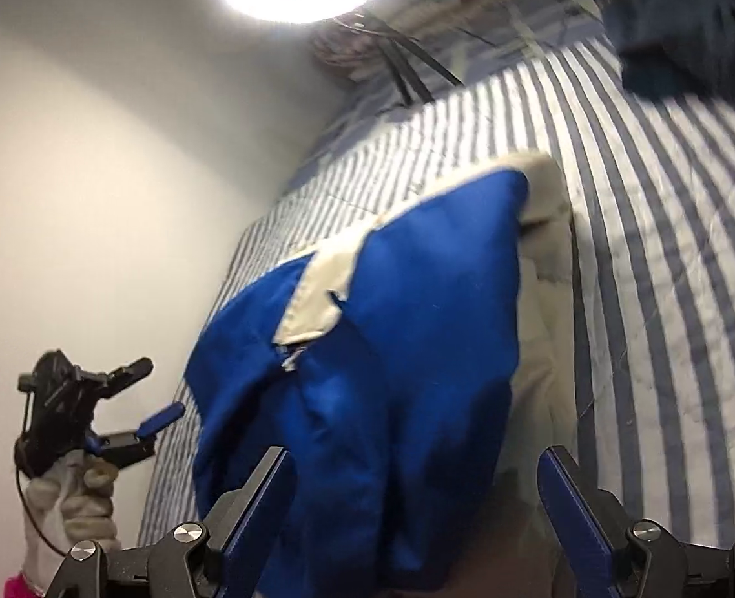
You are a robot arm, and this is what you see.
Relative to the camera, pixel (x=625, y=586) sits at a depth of 47 mm.
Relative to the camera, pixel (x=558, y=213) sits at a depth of 228 mm.
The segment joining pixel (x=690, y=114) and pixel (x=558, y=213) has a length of 154 mm.
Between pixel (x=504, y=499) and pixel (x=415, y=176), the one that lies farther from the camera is pixel (x=415, y=176).
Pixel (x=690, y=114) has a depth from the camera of 204 mm.
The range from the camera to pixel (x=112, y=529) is 234 mm.
